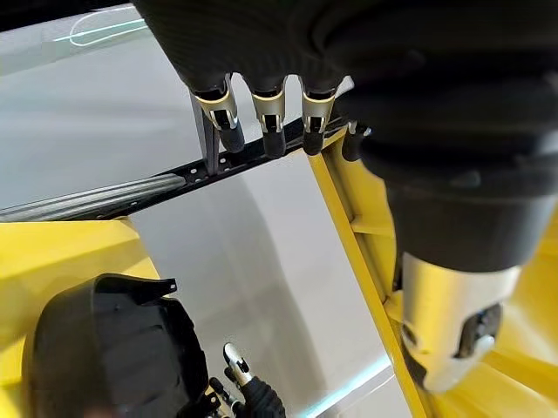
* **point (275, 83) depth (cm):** 11.8
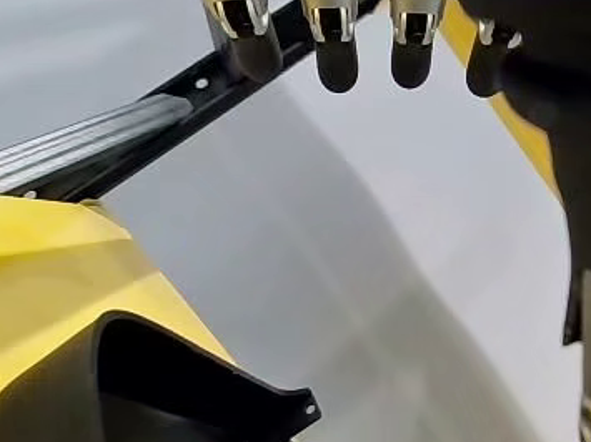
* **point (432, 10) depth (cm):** 16.5
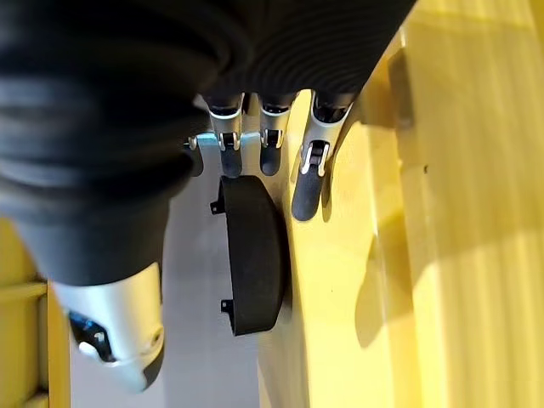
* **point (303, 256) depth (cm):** 22.4
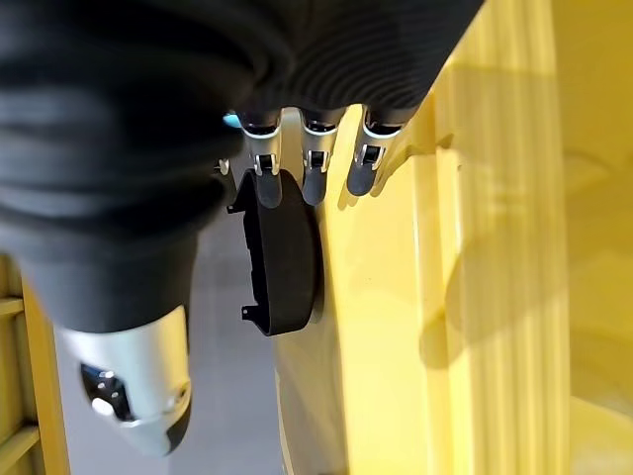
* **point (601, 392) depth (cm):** 15.8
